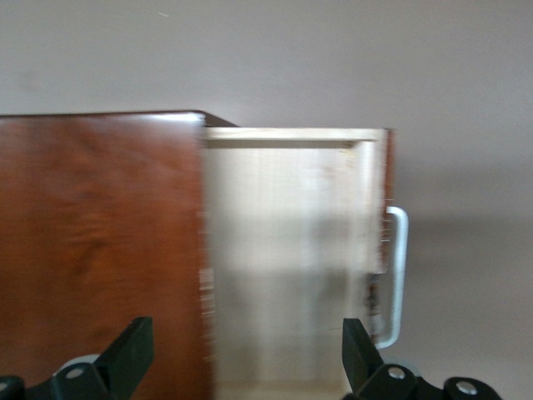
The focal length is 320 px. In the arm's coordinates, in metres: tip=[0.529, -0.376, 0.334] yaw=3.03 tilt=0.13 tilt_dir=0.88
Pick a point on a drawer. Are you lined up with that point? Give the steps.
Drawer: at (283, 242)
Spot straight below the gripper: (273, 220)
Gap right in the image ≈ 0.012 m
Gap up in the image ≈ -0.025 m
Image right, in the arm's axes = (cos(yaw), sin(yaw)) = (cos(3.03), sin(3.03)) = (-0.994, 0.111)
Image up, in the arm's axes = (-sin(yaw), cos(yaw)) = (-0.111, -0.994)
Move = gap right · image right + gap up · image up = 0.012 · (-0.994, 0.111) + (-0.025) · (-0.111, -0.994) = (-0.009, 0.026) m
Goal = tip + move = (0.529, -0.376) + (-0.009, 0.026) = (0.520, -0.350) m
Distance to move = √((-0.009)² + 0.026²) = 0.028 m
Lined up (within 0.02 m)? 0.028 ≥ 0.02, so no
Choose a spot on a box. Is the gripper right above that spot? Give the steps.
Box: at (100, 250)
Spot straight below the gripper: (273, 220)
Gap right in the image ≈ -0.155 m
Gap up in the image ≈ -0.004 m
Image right, in the arm's axes = (cos(yaw), sin(yaw)) = (cos(3.03), sin(3.03)) = (-0.994, 0.111)
Image up, in the arm's axes = (-sin(yaw), cos(yaw)) = (-0.111, -0.994)
Move = gap right · image right + gap up · image up = -0.155 · (-0.994, 0.111) + (-0.004) · (-0.111, -0.994) = (0.155, -0.013) m
Goal = tip + move = (0.529, -0.376) + (0.155, -0.013) = (0.684, -0.389) m
Distance to move = √(0.155² + (-0.013)²) = 0.156 m
Lined up (within 0.02 m)? 0.156 ≥ 0.02, so no
